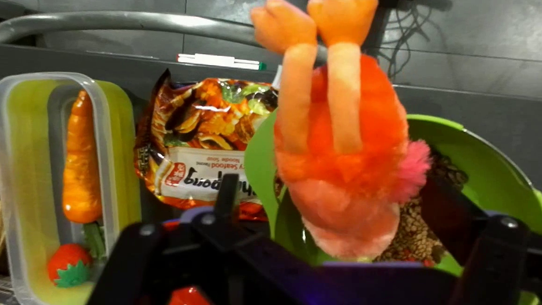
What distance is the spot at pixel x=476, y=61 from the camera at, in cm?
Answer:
~110.5 centimeters
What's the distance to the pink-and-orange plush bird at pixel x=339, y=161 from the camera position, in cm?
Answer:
~17.7 centimeters
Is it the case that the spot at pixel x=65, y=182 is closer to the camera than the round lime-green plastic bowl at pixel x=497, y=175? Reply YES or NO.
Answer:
NO
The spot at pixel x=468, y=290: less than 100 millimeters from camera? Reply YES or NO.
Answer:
YES
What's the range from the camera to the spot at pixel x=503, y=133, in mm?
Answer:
~305 millimeters
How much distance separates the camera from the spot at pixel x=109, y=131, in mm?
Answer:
~301 millimeters
